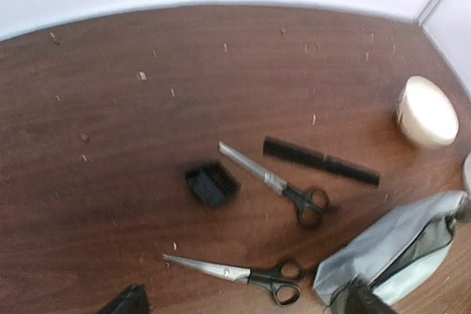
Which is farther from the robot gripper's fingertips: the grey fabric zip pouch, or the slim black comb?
The slim black comb.

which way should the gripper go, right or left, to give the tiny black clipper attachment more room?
Right.

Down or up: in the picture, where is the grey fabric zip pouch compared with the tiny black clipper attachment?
Down.

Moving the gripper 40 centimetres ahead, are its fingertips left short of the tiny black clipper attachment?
No.

